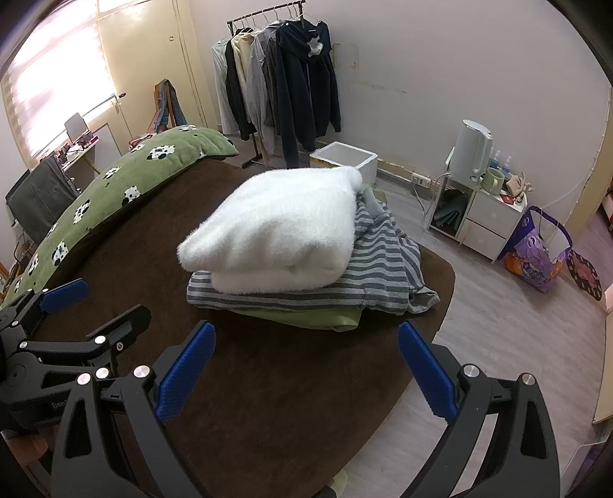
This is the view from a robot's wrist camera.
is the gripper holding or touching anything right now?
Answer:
No, the jaws are open and nothing is between them.
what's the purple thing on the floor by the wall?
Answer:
a patterned purple bag
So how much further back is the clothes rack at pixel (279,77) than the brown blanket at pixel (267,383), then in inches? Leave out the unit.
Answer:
27.1
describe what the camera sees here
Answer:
A bedroom seen from a gripper camera, with folded fabric items stacked on a dark brown bed and a rack, a small cabinet and a window around it.
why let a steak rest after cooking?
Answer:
Resting lets the juices settle so less runs out when you cut it.
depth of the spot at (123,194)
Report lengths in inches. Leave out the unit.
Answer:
32.4
